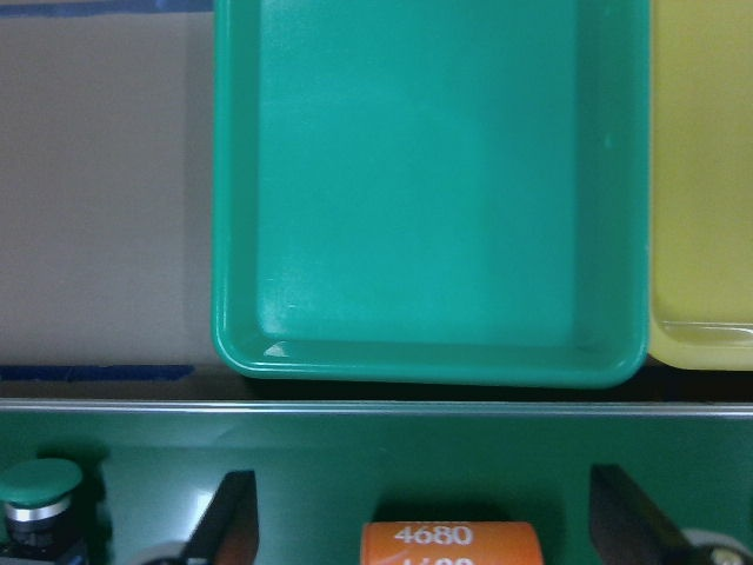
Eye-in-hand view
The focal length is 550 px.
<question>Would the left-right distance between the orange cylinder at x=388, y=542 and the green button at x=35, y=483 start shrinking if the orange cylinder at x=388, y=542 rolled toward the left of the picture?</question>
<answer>yes</answer>
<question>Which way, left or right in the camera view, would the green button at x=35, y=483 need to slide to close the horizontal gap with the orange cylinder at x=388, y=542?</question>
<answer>right</answer>
